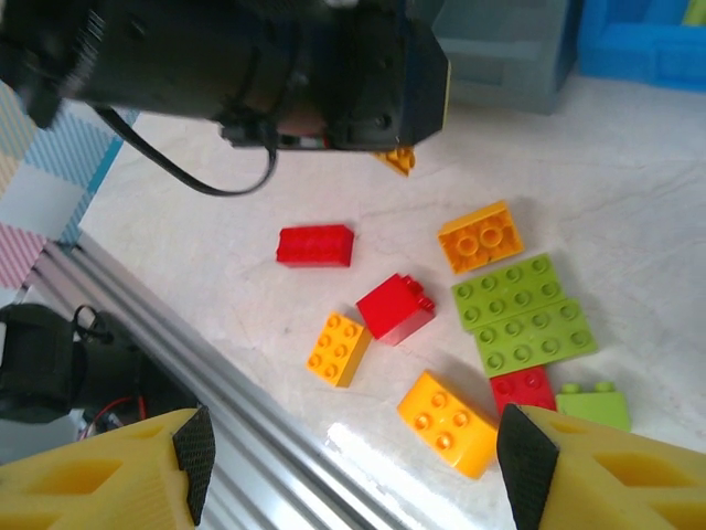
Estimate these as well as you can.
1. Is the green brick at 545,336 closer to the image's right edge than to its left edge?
Yes
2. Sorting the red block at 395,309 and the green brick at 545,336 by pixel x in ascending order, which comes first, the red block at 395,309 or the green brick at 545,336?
The red block
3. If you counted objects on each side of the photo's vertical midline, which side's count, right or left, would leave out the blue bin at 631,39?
Left
